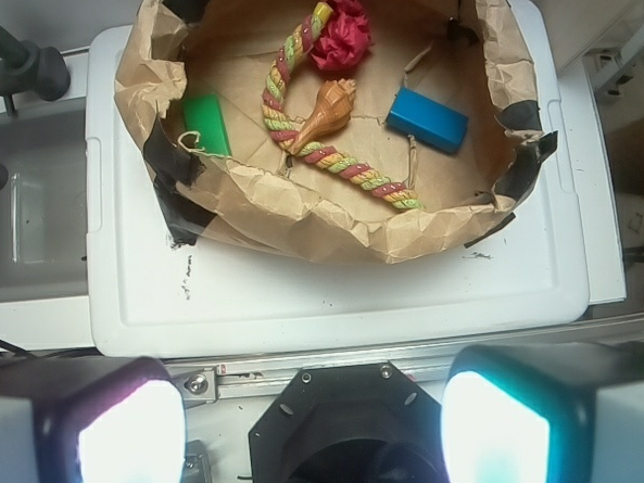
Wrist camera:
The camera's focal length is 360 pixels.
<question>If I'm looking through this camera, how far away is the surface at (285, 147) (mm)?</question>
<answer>288 mm</answer>
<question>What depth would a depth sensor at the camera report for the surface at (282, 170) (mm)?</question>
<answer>295 mm</answer>
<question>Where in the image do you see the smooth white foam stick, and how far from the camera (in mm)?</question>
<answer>no smooth white foam stick visible</answer>
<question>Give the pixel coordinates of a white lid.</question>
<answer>(330, 296)</answer>
